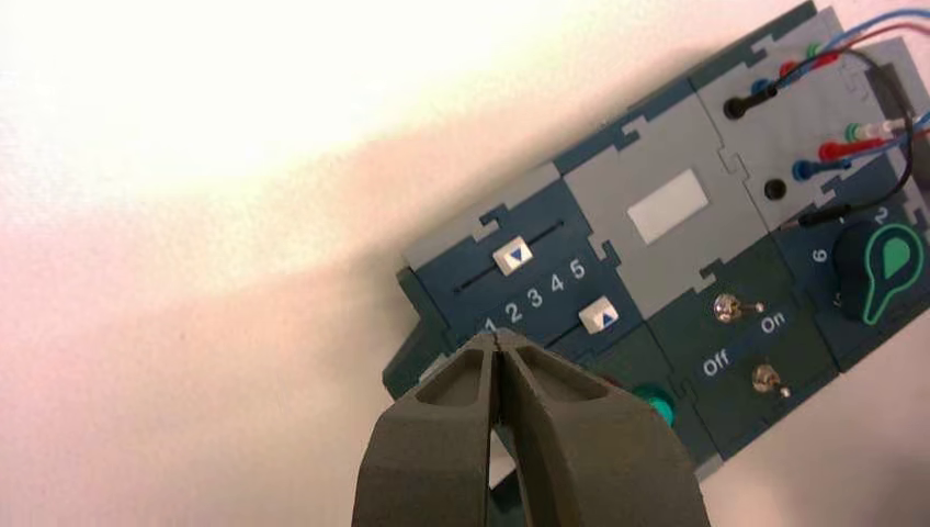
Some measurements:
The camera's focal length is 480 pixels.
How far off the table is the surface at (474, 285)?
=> about 86 millimetres
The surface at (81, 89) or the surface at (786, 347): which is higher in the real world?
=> the surface at (786, 347)
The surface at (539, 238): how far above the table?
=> about 85 millimetres
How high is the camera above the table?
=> about 344 millimetres
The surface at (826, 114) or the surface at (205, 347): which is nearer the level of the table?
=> the surface at (205, 347)
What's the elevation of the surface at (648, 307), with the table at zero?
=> about 85 millimetres
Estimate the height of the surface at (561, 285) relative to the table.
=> about 85 millimetres
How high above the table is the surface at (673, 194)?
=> about 83 millimetres
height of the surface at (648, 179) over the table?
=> about 83 millimetres
